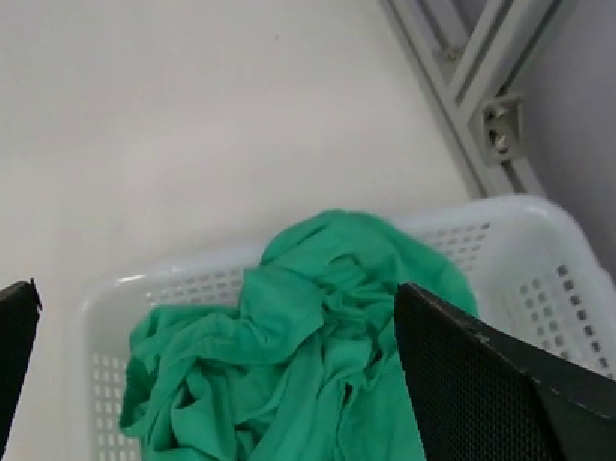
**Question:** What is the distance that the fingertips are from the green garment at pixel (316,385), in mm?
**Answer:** 213 mm

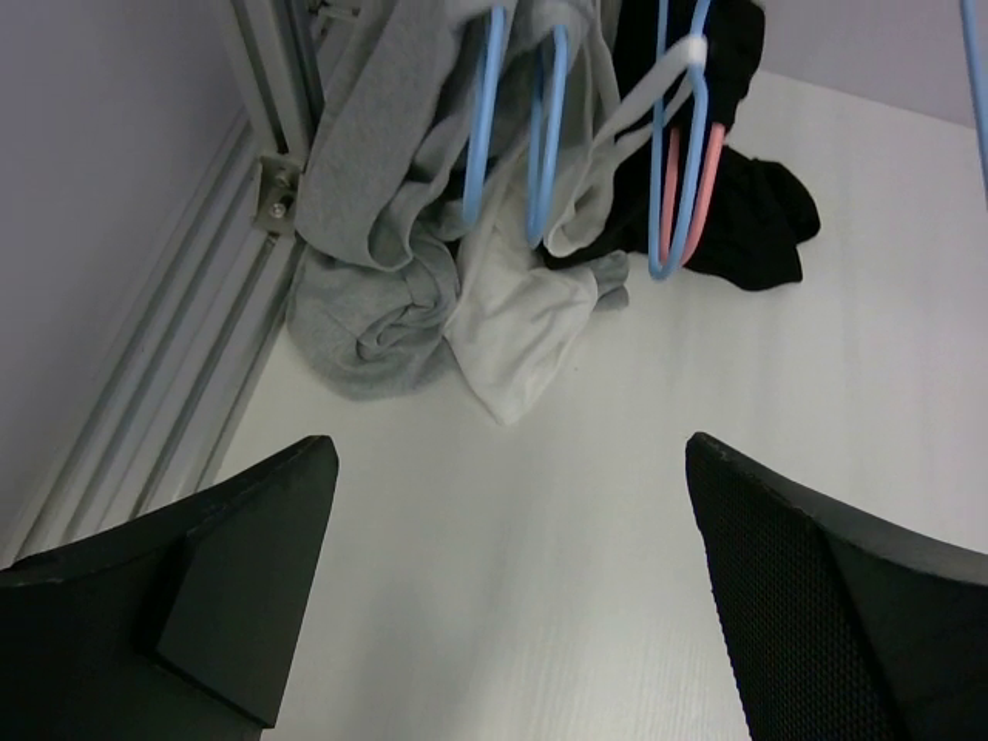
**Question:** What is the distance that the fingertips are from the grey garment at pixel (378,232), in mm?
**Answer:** 260 mm

